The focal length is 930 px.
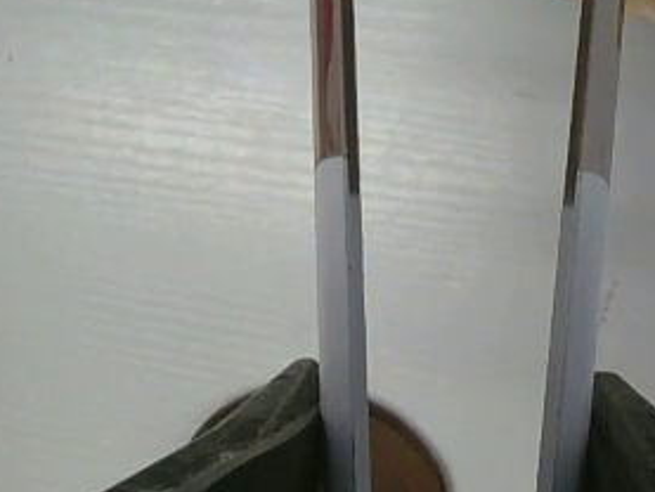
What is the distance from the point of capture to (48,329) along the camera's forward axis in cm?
30.6

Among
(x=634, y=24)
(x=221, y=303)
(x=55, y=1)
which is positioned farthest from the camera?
(x=221, y=303)

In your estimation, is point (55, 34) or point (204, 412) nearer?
point (55, 34)

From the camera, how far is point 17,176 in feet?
0.940

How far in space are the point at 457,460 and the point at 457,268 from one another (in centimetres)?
6.7

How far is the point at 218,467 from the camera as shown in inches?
3.67

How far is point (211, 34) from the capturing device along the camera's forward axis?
0.843 feet

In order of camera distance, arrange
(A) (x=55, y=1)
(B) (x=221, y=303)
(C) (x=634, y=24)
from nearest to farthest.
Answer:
1. (C) (x=634, y=24)
2. (A) (x=55, y=1)
3. (B) (x=221, y=303)

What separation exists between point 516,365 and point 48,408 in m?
0.154

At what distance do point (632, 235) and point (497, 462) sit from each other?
0.087 m

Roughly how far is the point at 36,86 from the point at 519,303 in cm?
14.9

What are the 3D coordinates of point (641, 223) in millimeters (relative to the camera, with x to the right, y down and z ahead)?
(88, -6, 250)

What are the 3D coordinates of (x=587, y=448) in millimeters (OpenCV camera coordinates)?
(32, 25, 111)

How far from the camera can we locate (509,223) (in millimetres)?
259

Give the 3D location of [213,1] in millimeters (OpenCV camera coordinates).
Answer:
(-29, -65, 253)

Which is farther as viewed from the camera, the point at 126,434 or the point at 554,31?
the point at 126,434

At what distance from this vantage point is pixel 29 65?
27.2 cm

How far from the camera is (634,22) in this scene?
0.755ft

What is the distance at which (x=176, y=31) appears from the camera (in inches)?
10.19

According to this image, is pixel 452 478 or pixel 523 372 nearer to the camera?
pixel 523 372

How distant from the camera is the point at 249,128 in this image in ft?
0.870

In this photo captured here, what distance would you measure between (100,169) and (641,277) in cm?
15.9

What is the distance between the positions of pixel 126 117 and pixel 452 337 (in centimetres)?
11.3
